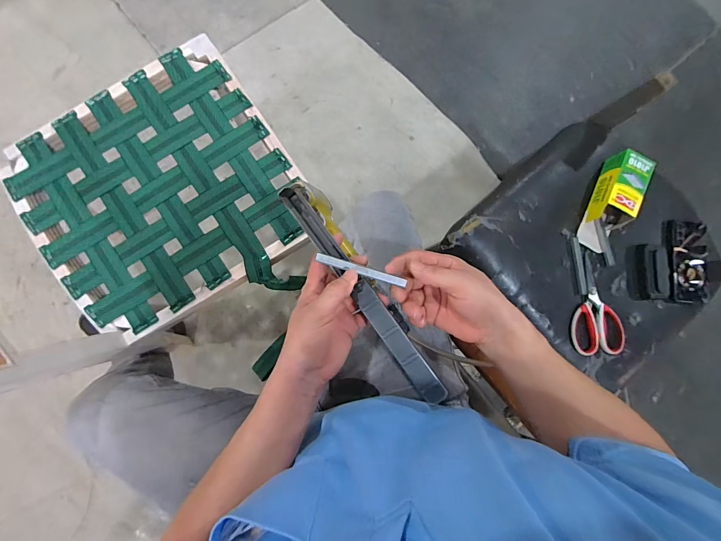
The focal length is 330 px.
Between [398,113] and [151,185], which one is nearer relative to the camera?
[151,185]

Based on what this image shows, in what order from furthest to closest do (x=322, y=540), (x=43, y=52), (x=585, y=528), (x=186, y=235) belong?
1. (x=43, y=52)
2. (x=186, y=235)
3. (x=322, y=540)
4. (x=585, y=528)

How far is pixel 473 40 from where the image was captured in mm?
1172

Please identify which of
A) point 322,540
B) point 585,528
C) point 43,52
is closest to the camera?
point 585,528

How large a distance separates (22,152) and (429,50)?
115.4cm

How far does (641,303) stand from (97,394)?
97.0 centimetres

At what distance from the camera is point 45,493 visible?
92.1 cm

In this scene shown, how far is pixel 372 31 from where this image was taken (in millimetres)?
1149

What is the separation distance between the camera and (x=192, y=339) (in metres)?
1.00

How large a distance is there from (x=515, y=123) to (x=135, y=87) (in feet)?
3.75

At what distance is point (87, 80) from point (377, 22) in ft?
3.22

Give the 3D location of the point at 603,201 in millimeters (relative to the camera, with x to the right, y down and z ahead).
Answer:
(454, -129, 623)

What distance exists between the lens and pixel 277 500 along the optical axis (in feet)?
0.89

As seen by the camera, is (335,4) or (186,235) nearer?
(186,235)

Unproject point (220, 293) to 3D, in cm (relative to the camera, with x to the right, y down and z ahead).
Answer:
(-25.7, 4.2, 61.1)

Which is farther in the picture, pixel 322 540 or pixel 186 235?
pixel 186 235

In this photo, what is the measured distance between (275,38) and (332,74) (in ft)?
0.72

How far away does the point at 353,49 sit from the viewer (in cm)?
114.2

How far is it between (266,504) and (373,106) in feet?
3.81

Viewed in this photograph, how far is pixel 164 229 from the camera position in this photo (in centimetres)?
61.5

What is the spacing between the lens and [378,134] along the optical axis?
1136 millimetres

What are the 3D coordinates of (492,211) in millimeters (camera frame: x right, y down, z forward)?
(258, -115, 650)

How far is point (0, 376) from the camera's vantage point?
0.39m
